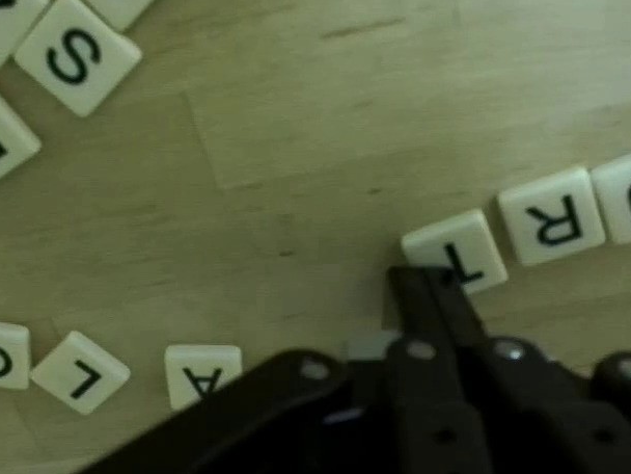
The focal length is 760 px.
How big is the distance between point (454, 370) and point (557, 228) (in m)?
0.06

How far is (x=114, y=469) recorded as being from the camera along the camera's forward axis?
0.10 metres

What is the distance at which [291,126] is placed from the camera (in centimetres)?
15.8

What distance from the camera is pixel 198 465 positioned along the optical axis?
0.10 metres

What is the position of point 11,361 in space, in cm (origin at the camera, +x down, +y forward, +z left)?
(3.1, 18.6, 7.6)

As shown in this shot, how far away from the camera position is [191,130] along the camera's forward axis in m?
0.16

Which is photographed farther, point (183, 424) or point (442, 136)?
point (442, 136)

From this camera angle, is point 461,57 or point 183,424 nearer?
point 183,424

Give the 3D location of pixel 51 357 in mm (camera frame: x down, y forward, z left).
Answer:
(30, 186, 66)

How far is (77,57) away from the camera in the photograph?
0.481 feet

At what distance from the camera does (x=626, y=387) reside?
11.8cm

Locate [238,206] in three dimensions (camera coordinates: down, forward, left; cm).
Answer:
(-0.7, 16.7, 1.7)

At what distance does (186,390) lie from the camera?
19.0 centimetres

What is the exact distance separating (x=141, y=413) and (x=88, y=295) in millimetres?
38

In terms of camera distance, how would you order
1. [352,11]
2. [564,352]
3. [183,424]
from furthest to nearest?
[564,352]
[352,11]
[183,424]

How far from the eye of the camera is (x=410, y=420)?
101mm

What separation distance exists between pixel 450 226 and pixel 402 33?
0.04m

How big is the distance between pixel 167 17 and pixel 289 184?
1.68 inches

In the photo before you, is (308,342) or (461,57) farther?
(308,342)

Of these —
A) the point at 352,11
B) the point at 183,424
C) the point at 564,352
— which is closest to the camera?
the point at 183,424

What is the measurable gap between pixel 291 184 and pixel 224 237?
2.0cm

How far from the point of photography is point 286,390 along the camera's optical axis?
114 mm

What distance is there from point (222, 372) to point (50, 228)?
2.12 inches
